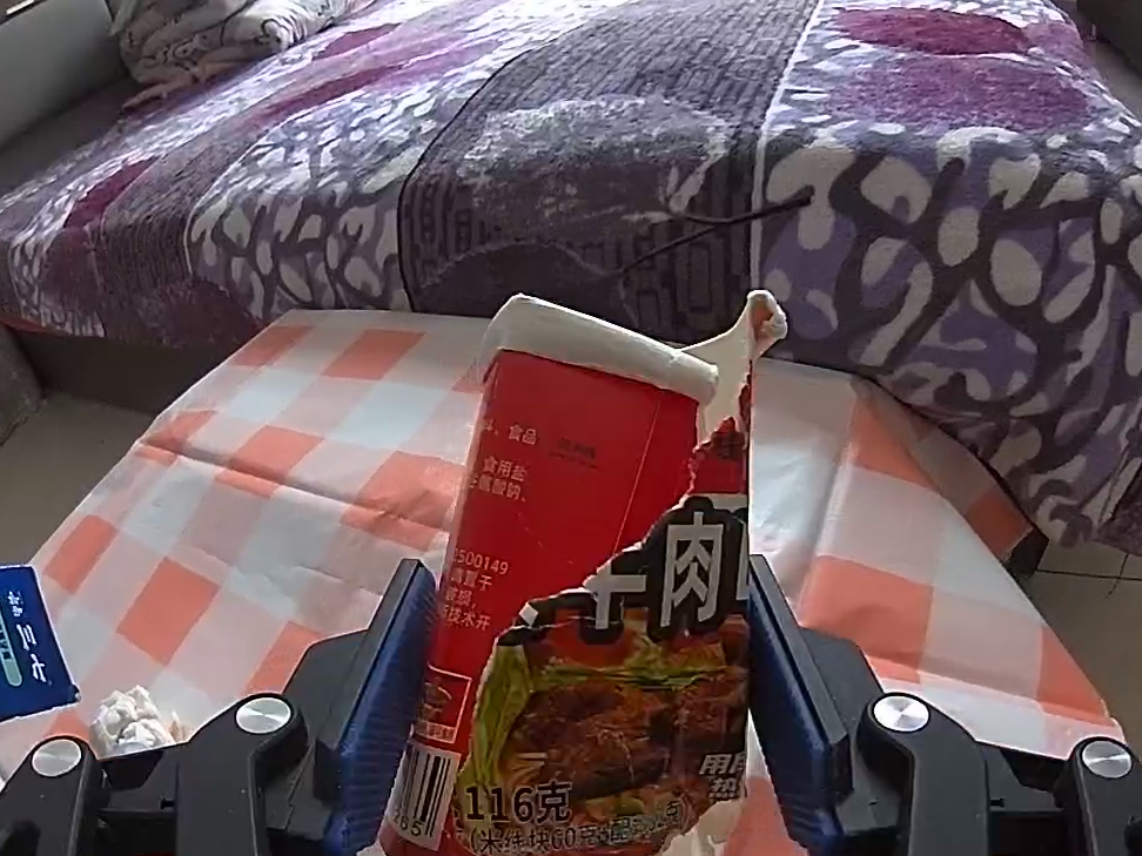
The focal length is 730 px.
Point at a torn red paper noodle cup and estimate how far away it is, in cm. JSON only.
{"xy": [583, 710], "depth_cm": 8.9}
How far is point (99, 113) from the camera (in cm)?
146.4
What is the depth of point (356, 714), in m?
0.077
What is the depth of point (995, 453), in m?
0.404
